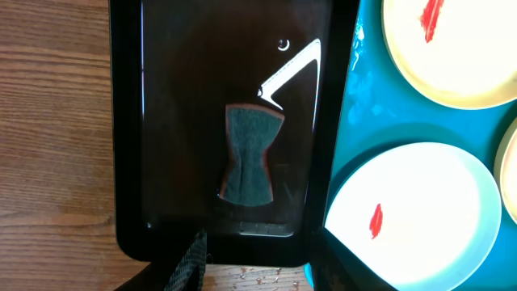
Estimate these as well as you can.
> whats the distance to the plate located at column 414, row 217 from the gripper fingers
(in inches)
~10.2 inches
> Along the approach axis only, how far from the fingertips to the tray located at column 392, row 118 (inches)?
~7.0 inches
> For the next grasp on the tray located at column 392, row 118, shift left or shift right?
right
